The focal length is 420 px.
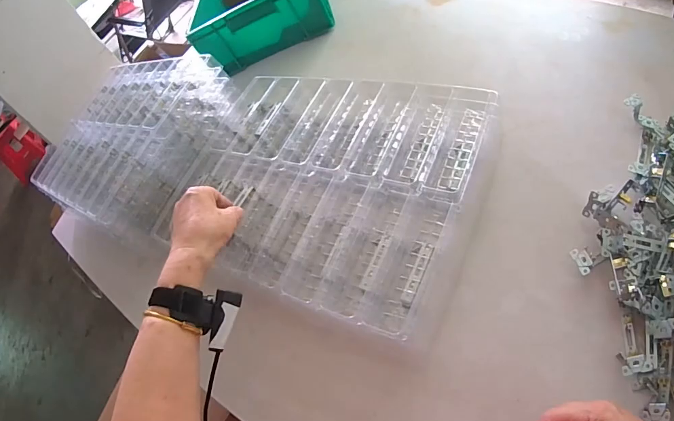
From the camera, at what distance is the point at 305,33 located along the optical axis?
874mm

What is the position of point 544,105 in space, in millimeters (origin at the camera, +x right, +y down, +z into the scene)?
(309, -158, 559)

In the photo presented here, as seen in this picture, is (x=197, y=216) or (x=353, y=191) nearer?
(x=197, y=216)

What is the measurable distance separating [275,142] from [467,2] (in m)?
0.510

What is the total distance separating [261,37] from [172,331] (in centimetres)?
70.1

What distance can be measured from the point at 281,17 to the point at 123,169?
1.514 ft

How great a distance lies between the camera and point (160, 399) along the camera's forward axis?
0.337 metres

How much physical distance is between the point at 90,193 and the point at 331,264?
47.4cm

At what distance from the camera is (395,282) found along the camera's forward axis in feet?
1.501

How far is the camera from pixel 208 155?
691mm

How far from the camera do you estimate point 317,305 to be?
44.6 cm

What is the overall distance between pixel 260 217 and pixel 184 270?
0.592ft

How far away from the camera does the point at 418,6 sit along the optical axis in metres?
0.823

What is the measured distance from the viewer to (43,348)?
6.548 feet

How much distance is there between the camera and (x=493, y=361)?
411 mm

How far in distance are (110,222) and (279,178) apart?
289 millimetres

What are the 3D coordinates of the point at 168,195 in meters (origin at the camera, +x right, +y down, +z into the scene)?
(-0.289, -0.026, 0.677)

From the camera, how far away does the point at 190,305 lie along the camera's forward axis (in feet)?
1.335

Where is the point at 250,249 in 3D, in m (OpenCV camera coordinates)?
(-0.119, 0.053, 0.568)
